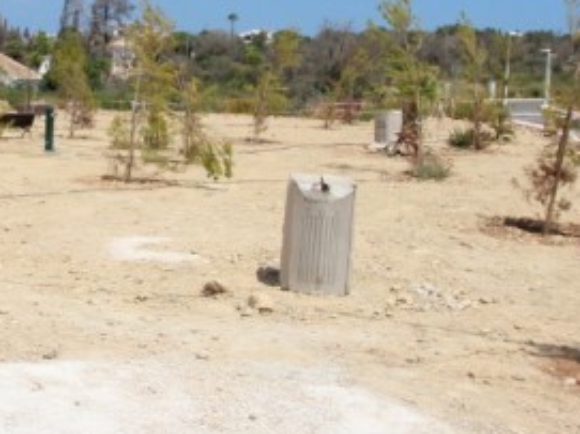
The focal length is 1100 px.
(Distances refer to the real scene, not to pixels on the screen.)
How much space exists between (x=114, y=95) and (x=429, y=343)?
41.2 meters

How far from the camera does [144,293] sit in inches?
352

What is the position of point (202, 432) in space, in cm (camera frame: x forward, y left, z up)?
(546, 44, -108)

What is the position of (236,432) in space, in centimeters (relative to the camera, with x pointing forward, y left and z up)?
(551, 27, -109)

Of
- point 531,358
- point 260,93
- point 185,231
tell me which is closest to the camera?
point 531,358

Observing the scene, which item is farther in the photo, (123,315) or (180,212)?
(180,212)

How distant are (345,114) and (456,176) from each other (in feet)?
63.5

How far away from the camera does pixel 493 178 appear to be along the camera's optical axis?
64.1 ft

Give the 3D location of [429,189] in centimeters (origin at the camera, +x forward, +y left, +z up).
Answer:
(1746, -222, 44)

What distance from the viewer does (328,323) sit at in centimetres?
822

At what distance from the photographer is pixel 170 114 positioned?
19.8m

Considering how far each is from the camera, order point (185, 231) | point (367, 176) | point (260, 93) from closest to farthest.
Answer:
1. point (185, 231)
2. point (367, 176)
3. point (260, 93)

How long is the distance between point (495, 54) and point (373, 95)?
14.7 feet

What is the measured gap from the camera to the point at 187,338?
7.41 meters

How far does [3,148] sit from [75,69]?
16.4 feet

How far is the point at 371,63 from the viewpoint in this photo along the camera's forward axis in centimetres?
3885

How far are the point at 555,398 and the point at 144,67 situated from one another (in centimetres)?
1230

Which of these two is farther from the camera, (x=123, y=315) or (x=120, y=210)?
(x=120, y=210)

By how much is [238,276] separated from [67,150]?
1488 centimetres

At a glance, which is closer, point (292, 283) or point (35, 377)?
point (35, 377)

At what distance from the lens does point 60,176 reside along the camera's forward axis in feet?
60.0

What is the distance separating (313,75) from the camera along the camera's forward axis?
5607 cm

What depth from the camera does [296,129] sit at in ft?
116
